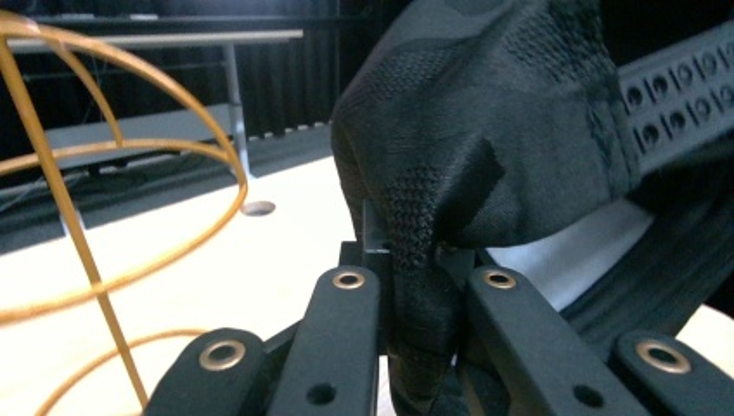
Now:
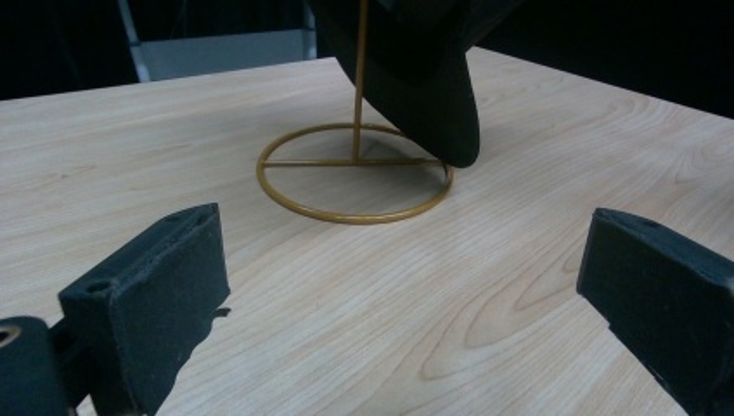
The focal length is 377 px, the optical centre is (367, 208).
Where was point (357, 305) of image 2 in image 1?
out of view
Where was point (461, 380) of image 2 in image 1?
out of view
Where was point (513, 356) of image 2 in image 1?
out of view
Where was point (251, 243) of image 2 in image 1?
out of view
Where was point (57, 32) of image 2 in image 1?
out of view
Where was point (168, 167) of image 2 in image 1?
out of view
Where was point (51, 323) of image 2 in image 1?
out of view
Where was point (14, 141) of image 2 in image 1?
out of view
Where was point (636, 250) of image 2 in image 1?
on the gripper
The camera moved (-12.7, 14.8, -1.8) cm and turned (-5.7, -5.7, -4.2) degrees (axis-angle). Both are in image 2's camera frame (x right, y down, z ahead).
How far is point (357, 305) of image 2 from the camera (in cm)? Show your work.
Same point in image 1: out of view, so can't triangulate
Estimated depth ≈ 19.6 cm
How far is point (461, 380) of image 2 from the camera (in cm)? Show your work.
Same point in image 1: out of view, so can't triangulate
Estimated depth ≈ 16.5 cm
